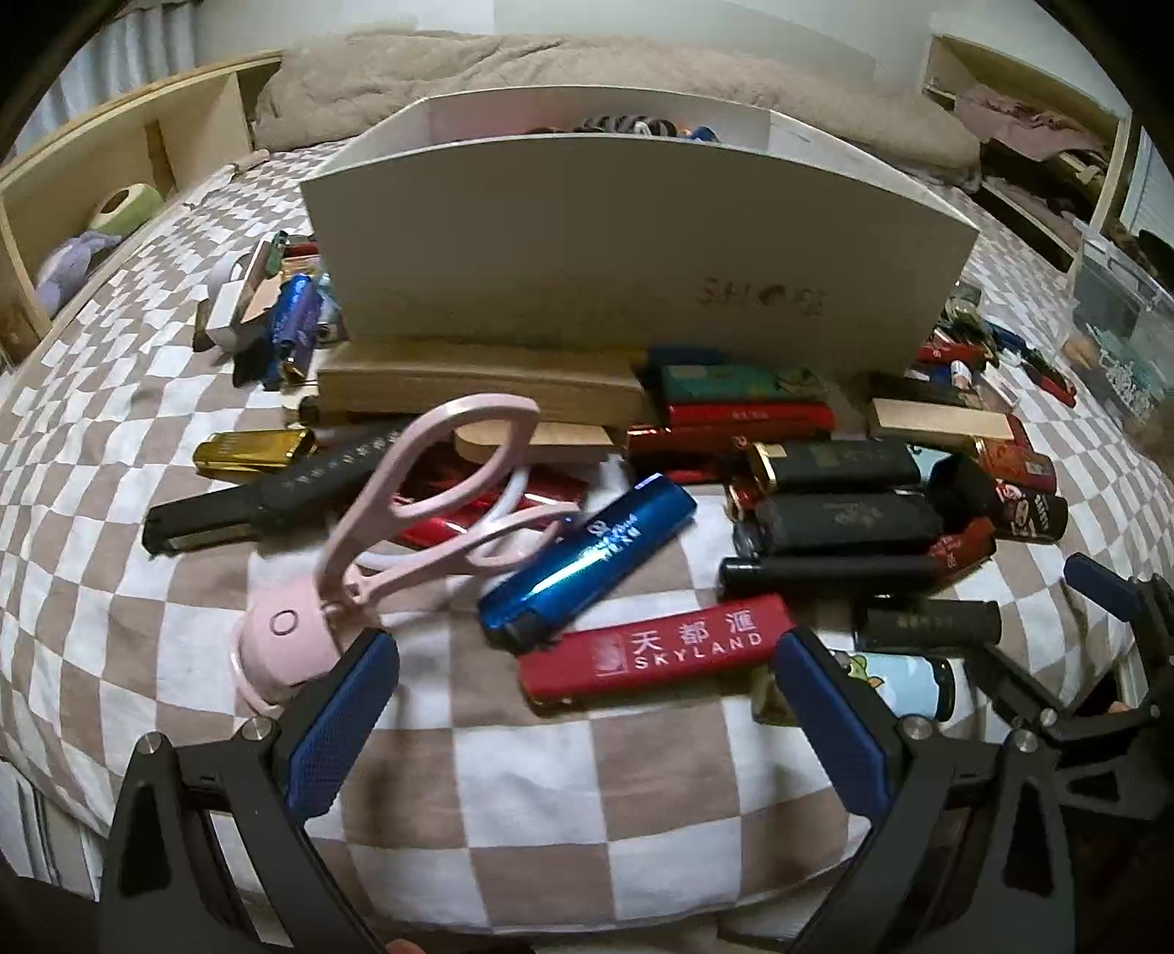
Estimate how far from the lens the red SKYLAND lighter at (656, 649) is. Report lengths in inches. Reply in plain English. The depth of the red SKYLAND lighter at (656, 649) is 4.7 in.
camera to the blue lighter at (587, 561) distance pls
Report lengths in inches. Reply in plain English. The distance from the camera to the blue lighter at (587, 561) is 5.4 in.
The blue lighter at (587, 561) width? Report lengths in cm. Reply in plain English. The width across the blue lighter at (587, 561) works out to 2.3 cm.
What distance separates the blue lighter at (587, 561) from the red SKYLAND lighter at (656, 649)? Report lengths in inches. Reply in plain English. The segment joining the blue lighter at (587, 561) and the red SKYLAND lighter at (656, 649) has a length of 1.4 in.
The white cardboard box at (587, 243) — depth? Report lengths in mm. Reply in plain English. From where the picture was taken, the white cardboard box at (587, 243) is about 144 mm away.
